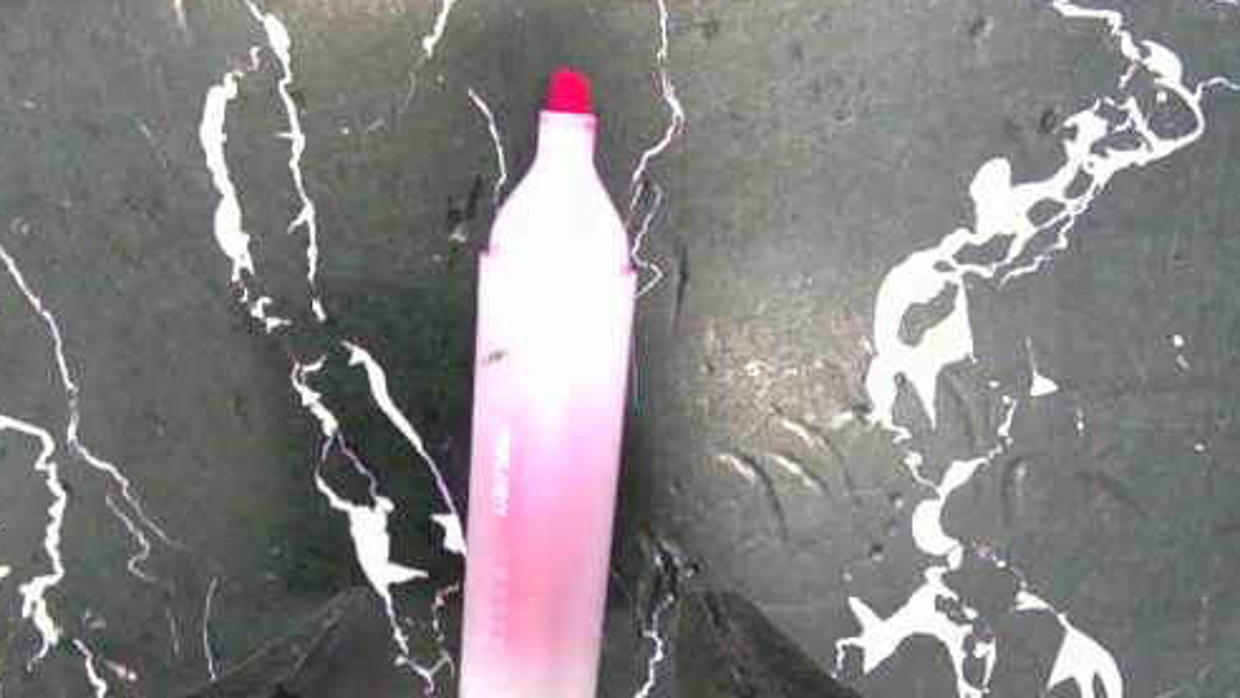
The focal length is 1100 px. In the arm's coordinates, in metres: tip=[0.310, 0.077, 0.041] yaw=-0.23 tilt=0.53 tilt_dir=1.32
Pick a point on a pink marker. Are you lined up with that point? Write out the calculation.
Pink marker: pixel (550, 429)
Going straight down, the gripper lands at: (533, 532)
Error right in the picture ≈ 0.002 m
Error up in the picture ≈ 0.029 m
Picture right, in the arm's axes = (cos(yaw), sin(yaw)) = (cos(-0.23), sin(-0.23)) = (0.974, -0.228)
Picture up, in the arm's axes = (-sin(yaw), cos(yaw)) = (0.228, 0.974)
Move = error right × picture right + error up × picture up = 0.002 × (0.974, -0.228) + 0.029 × (0.228, 0.974) = (0.009, 0.028) m
New position = tip + move = (0.310, 0.077) + (0.009, 0.028) = (0.319, 0.105) m
Distance to move = √(0.009² + 0.028²) = 0.029 m
Lined up (within 0.02 m)? 0.029 ≥ 0.02, so no
